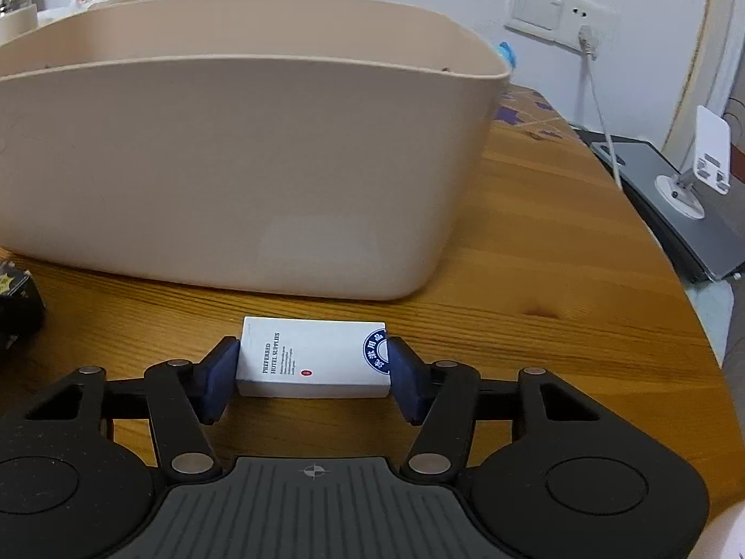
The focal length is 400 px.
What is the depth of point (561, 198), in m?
0.286
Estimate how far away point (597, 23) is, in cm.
43.0
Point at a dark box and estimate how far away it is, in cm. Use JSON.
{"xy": [7, 287], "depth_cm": 15.0}
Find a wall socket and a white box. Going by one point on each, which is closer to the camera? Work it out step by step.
Wall socket: at (557, 12), depth ≈ 43.9 cm
White box: at (310, 357), depth ≈ 14.0 cm
Comparison: 14.0 < 43.9
Answer: white box
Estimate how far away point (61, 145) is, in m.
0.129
